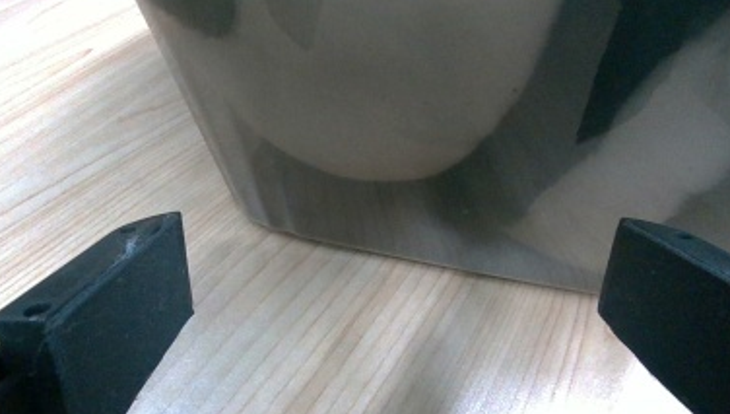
Could you check which is nearer to the camera, the surface at x=598, y=327 or the surface at x=630, y=22? Answer in a sentence.
That's the surface at x=630, y=22.

Could you check which is nearer to the camera, the surface at x=556, y=168 or the surface at x=59, y=119? Answer in a sentence.
That's the surface at x=556, y=168.

Could you check which is nearer to the camera, the surface at x=486, y=267 or the surface at x=649, y=331? Answer in a sentence.
That's the surface at x=649, y=331.

Can you estimate how far the surface at x=630, y=22 is from the surface at x=598, y=327? Use inches. Tell me briefly.
Around 4.7 inches.

Is the camera more than 5 inches away from the surface at x=600, y=323?
yep

The surface at x=486, y=267 and the surface at x=556, y=168: distance? Use inches. Answer in a sentence.
It's about 2.5 inches.

Please give distance of the surface at x=59, y=119 from the surface at x=649, y=331. Use inches. Tell me briefly.
roughly 9.4 inches

